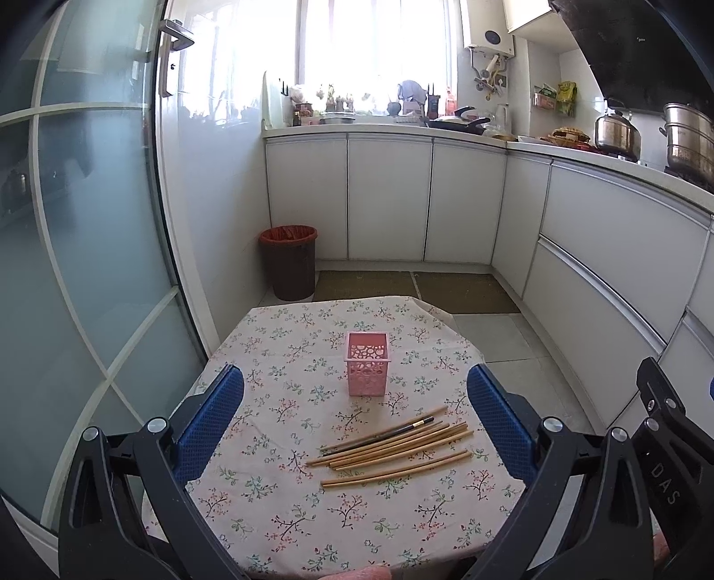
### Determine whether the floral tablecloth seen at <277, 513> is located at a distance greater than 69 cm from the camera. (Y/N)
N

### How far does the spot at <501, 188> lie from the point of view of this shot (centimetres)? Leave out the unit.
121.3

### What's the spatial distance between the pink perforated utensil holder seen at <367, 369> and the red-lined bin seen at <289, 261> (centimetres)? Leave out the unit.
80.8

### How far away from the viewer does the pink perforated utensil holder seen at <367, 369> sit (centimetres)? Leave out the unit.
45.3

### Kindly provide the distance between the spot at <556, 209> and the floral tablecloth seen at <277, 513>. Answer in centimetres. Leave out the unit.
119.4

